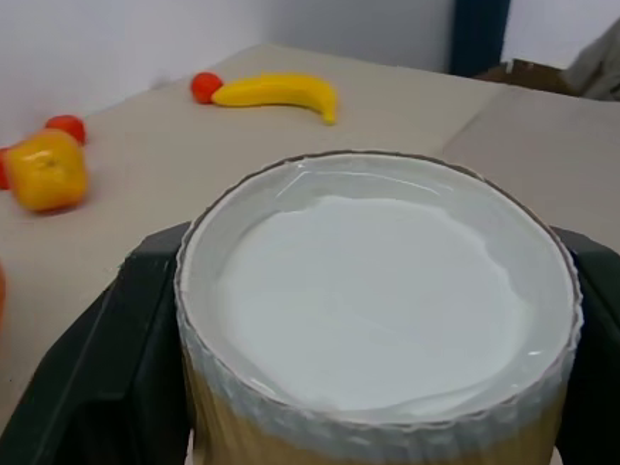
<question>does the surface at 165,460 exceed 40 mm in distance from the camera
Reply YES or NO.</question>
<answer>YES.</answer>
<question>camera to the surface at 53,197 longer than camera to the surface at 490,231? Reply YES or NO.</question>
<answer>YES.</answer>
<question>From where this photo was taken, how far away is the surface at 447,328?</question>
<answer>69 mm.</answer>
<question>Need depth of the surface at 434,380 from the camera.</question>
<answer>63 mm.</answer>
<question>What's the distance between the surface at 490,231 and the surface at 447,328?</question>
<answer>18 mm.</answer>
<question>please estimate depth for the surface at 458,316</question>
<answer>70 mm.</answer>
